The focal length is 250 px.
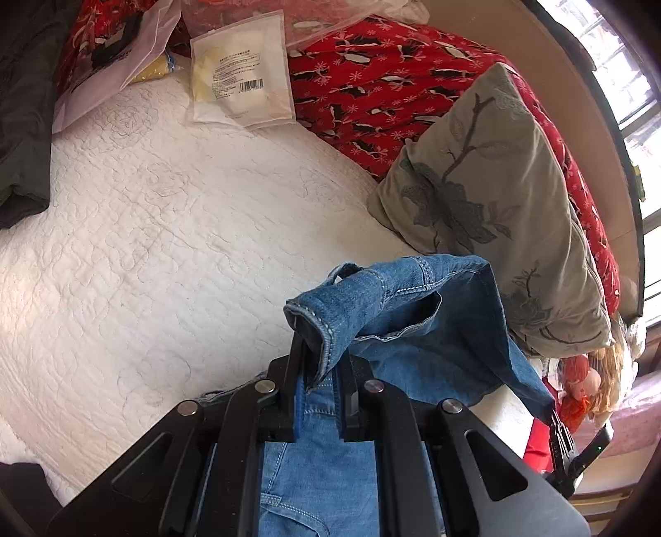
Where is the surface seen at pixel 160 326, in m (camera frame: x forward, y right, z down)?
(0.189, -0.139, 0.049)

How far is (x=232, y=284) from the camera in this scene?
23.2 centimetres

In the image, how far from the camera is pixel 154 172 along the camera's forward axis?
229 millimetres

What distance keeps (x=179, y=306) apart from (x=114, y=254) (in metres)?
0.09

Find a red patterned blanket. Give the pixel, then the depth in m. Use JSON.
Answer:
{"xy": [372, 95], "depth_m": 0.301}

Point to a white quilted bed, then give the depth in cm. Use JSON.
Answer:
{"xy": [145, 231], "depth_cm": 20.8}

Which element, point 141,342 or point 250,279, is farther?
point 250,279

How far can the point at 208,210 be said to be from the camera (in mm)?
245

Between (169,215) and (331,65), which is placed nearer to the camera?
(169,215)

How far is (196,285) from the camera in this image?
21.5 cm

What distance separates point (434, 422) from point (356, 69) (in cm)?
39.8

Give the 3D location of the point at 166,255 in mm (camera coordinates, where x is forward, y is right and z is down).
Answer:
(211, -145, -14)

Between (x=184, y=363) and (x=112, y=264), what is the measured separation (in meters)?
0.12

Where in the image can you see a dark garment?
[21,124]

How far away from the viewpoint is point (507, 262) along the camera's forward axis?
0.989ft

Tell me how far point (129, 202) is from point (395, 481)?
298 millimetres

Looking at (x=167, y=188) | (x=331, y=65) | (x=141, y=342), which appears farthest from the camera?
(x=331, y=65)

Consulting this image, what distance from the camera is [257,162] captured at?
0.29 metres

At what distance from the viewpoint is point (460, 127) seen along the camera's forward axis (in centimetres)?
21.5

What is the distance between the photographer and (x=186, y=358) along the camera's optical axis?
19.1 cm
